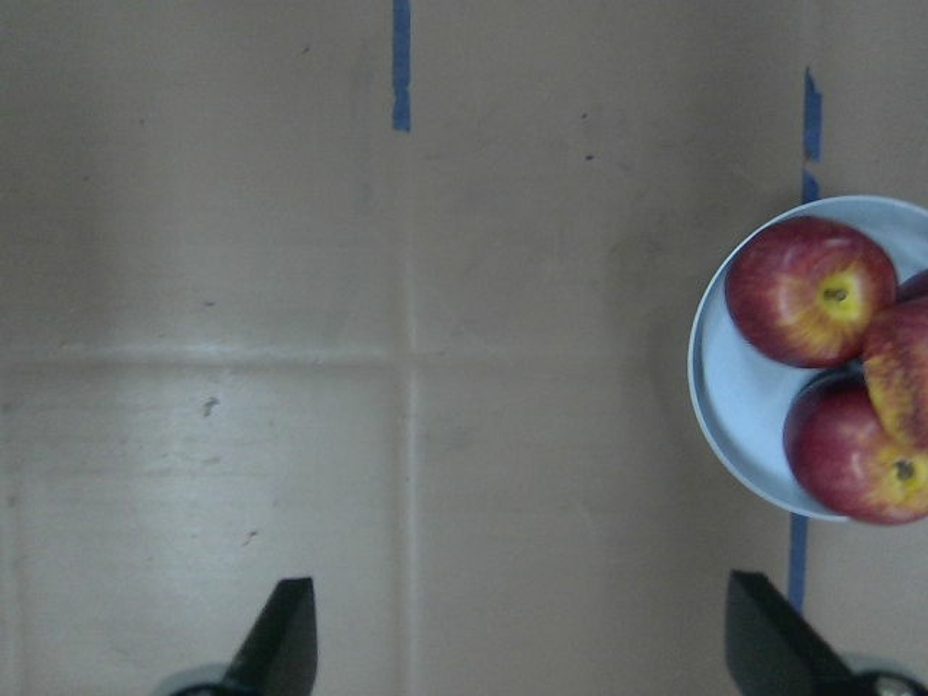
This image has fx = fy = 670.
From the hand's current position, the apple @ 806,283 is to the right.
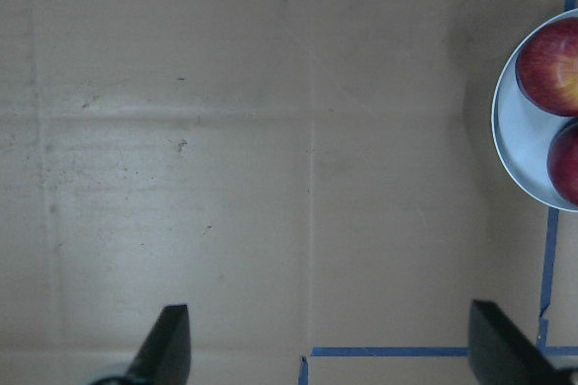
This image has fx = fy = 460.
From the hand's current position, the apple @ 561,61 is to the right.
